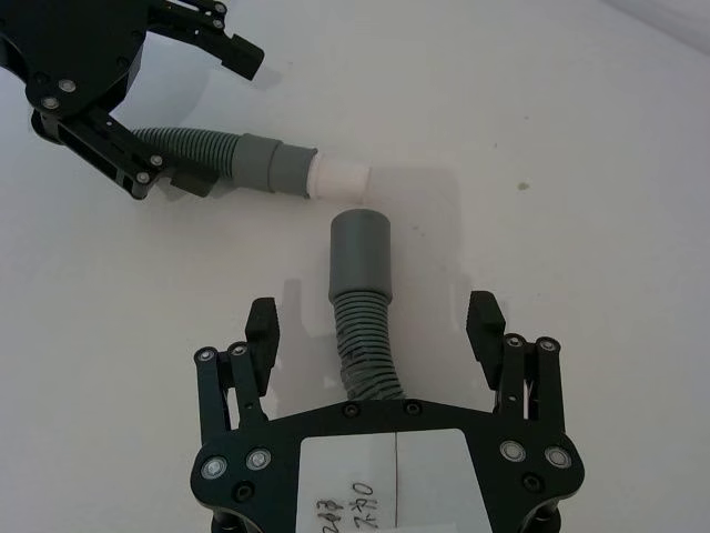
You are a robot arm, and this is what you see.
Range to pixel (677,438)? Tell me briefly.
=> Pixel (677,438) has a depth from the camera of 15.8 cm.
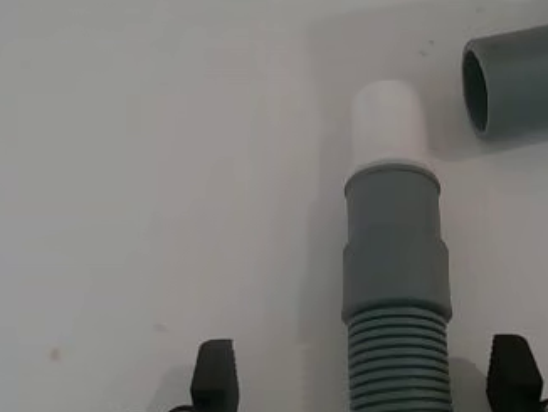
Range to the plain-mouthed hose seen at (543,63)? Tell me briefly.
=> The plain-mouthed hose seen at (543,63) has a depth from the camera of 15.1 cm.
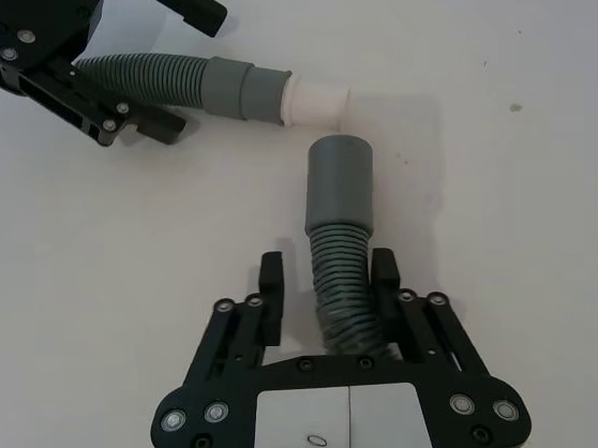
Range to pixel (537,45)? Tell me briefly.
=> Pixel (537,45) has a depth from the camera of 17.6 cm.
